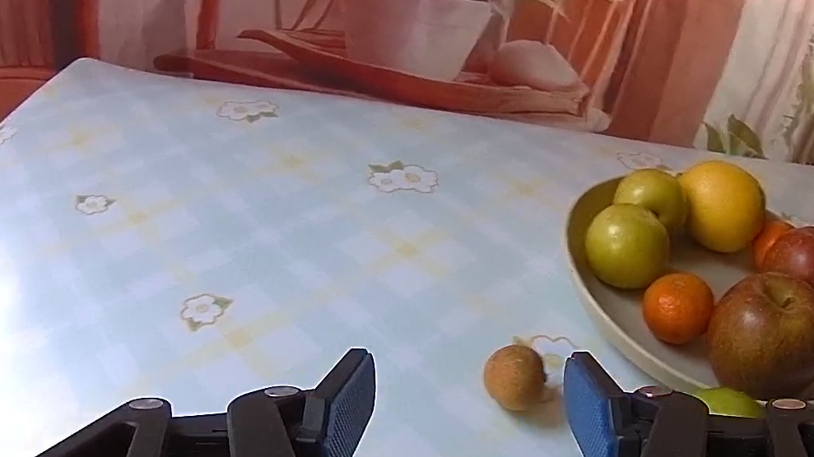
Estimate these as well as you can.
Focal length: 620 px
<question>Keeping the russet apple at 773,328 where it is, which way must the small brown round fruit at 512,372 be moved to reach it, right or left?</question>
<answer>Right</answer>
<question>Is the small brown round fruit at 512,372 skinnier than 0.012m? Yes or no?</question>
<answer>No</answer>
